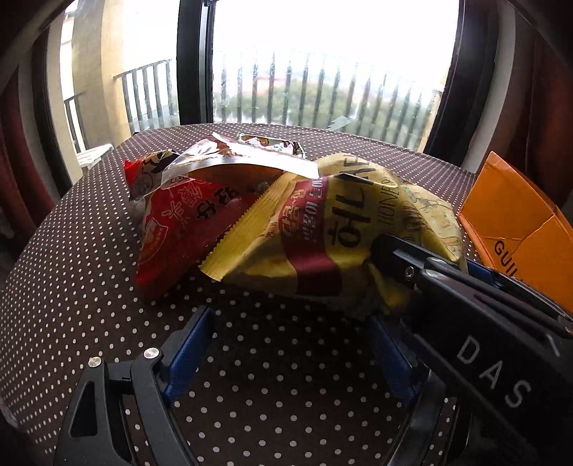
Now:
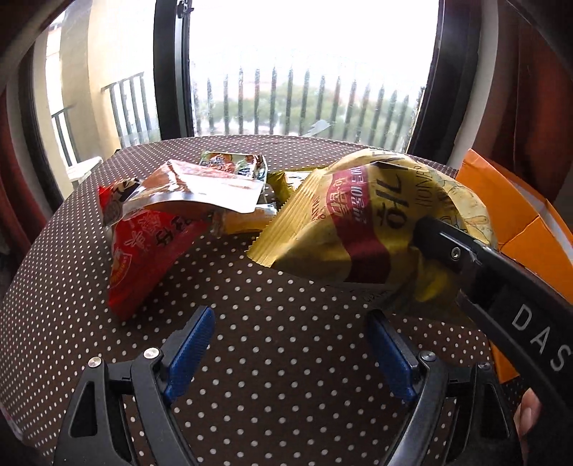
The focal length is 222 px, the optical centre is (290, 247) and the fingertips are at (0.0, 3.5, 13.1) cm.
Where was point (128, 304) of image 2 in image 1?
[159, 282]
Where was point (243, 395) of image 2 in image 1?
[253, 389]
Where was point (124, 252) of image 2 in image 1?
[160, 224]
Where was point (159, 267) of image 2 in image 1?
[198, 242]
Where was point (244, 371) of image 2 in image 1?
[254, 363]
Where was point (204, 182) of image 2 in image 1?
[258, 151]
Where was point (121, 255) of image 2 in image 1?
[156, 226]
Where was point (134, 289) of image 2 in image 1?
[169, 265]
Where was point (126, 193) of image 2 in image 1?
[163, 164]
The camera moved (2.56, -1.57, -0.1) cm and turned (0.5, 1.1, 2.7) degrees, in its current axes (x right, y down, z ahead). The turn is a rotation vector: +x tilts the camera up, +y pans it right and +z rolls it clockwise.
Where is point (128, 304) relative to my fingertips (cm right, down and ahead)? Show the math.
Same point in image 1: (159, 282)
Lens distortion: too large to triangulate
Depth by eye ≈ 13.9 cm
Right of the camera ≈ -13.1 cm
Down from the camera ≈ 4.6 cm
From the fingertips = (right, down, depth) − fingertips = (-13.1, 4.6, 13.9) − (0.0, 3.5, 13.1) = (-13.1, 1.1, 0.8) cm
Between the fingers? no
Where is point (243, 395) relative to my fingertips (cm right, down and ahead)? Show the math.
Same point in image 1: (253, 389)
Lens distortion: too large to triangulate
Depth by eye ≈ 11.8 cm
Right of the camera ≈ -3.0 cm
Down from the camera ≈ 9.6 cm
From the fingertips = (right, down, depth) − fingertips = (-3.0, 9.6, 11.8) − (0.0, 3.5, 13.1) = (-3.0, 6.1, -1.3) cm
Between the fingers? no
